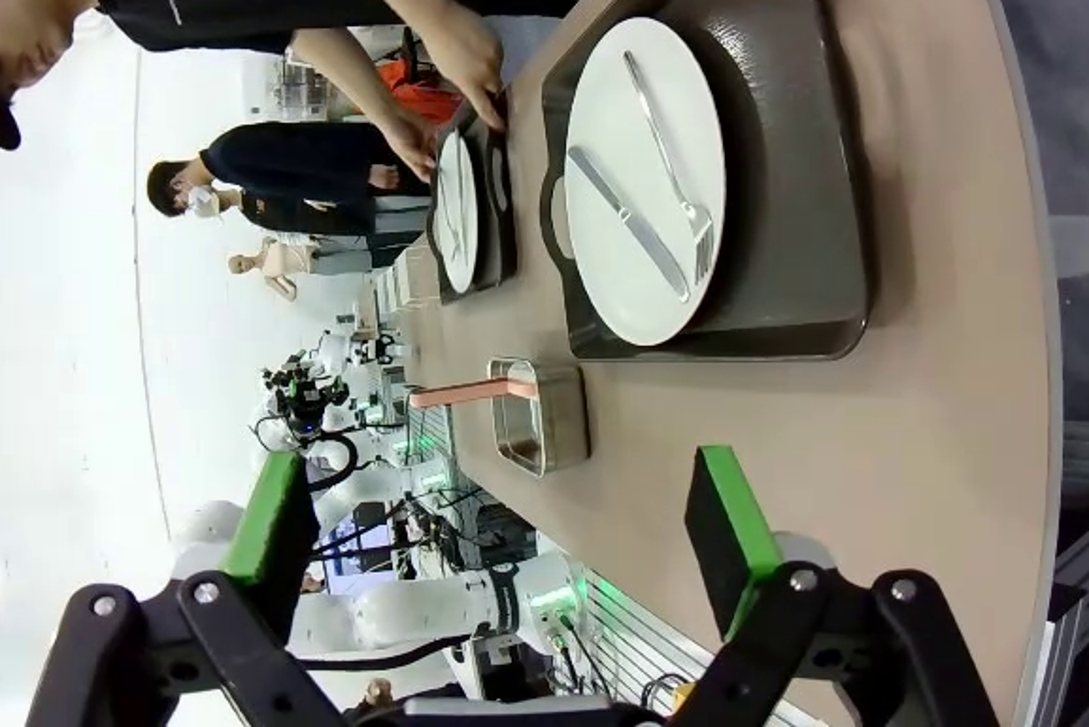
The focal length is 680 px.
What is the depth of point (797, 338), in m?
0.382
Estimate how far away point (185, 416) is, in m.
4.024
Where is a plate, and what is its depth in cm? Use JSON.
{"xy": [627, 287], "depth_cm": 56.6}
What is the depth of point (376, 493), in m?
2.197
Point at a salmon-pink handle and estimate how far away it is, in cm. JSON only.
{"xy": [487, 388], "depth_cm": 74.2}
